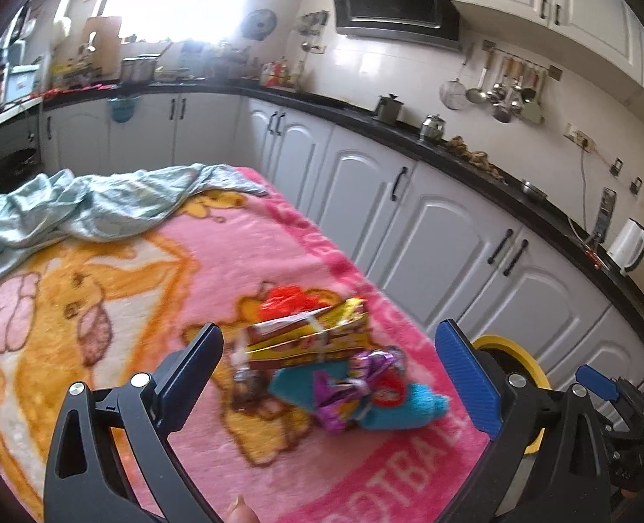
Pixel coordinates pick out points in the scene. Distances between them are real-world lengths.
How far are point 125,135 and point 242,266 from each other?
1.338 metres

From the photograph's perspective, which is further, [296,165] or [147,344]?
[296,165]

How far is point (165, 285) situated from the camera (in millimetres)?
277

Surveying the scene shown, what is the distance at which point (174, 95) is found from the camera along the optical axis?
41.83 inches

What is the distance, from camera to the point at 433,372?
11.17 inches

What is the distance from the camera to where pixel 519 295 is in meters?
0.616

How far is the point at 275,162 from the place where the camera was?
1294 mm

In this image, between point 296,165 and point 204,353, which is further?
point 296,165

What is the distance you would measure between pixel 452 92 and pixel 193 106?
141.8cm

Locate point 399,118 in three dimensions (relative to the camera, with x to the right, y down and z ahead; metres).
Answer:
(0.437, -0.811, 1.276)

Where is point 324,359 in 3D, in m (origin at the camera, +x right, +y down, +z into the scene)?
(0.002, 0.085, 0.214)

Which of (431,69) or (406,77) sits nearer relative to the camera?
(431,69)

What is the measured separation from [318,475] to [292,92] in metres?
1.428

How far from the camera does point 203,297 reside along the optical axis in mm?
285

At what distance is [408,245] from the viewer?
87.4cm

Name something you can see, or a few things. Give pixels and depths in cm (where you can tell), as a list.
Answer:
- light green cloth [93, 202]
- turquoise roll [411, 405]: 20.0 cm
- pink blanket [156, 283]: 27.5 cm
- purple foil wrapper [351, 388]: 18.9 cm
- yellow-brown wrapper [309, 338]: 20.1 cm

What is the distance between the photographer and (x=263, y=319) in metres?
0.258

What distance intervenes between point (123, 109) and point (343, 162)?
1.174m
